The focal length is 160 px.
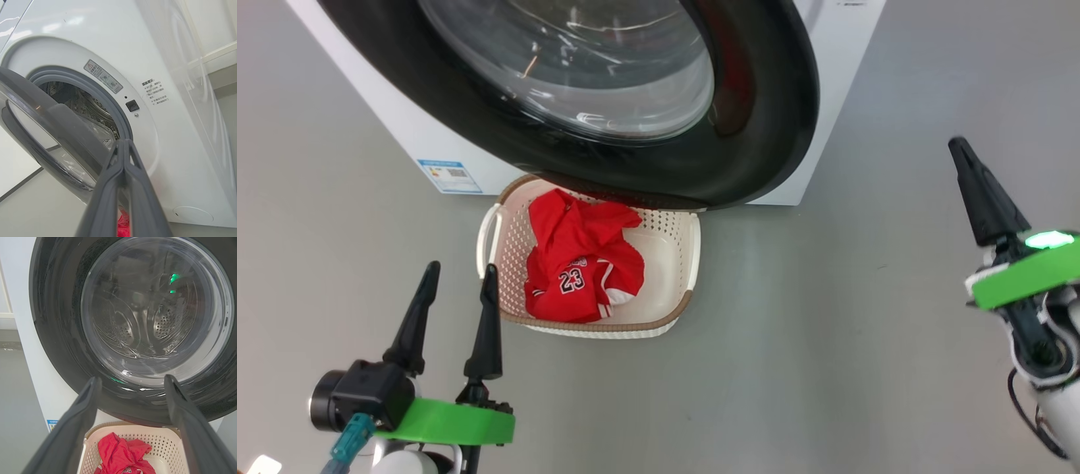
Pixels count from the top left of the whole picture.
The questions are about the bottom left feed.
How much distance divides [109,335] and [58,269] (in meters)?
0.171

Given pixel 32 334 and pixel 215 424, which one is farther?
pixel 215 424

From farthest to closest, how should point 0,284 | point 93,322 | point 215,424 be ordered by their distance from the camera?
point 0,284
point 215,424
point 93,322

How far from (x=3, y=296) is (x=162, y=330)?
122.1 centimetres

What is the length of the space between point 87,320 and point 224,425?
67.9 cm

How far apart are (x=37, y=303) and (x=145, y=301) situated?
0.717 feet

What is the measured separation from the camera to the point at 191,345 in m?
0.398

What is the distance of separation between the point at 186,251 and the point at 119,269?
0.137 meters

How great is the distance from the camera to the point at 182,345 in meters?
0.410

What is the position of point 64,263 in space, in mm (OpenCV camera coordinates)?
(-93, -158, 285)

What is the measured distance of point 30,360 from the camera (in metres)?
0.411

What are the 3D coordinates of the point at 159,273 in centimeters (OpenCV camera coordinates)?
(8.5, -17.5, 33.2)

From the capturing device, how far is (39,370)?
1.390ft

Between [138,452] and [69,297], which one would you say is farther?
[138,452]

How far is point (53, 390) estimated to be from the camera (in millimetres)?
455

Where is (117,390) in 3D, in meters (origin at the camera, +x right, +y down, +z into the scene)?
(-0.004, 0.085, 0.403)

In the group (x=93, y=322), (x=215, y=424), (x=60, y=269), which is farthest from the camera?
(x=215, y=424)

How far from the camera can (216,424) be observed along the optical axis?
1.670 feet

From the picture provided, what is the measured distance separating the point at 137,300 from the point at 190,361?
0.202 meters

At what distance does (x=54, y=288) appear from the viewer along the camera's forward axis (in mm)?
304

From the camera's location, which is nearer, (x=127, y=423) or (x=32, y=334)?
(x=32, y=334)

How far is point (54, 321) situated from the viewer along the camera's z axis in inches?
13.13

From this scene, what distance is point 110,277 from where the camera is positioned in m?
0.333
